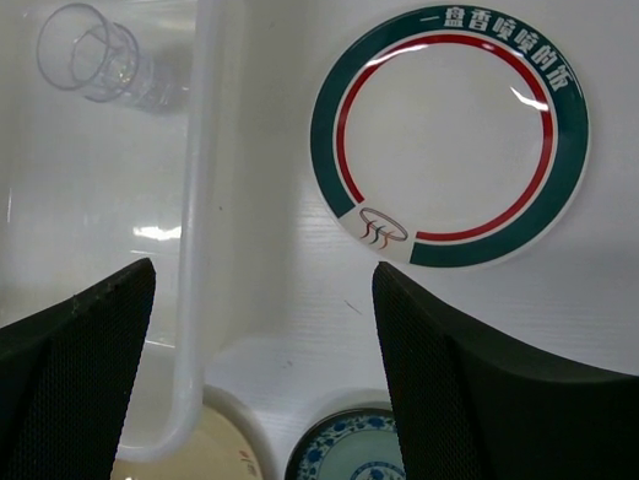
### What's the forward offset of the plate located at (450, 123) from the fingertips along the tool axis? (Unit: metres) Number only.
0.206

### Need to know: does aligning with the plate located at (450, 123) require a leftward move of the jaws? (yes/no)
No.

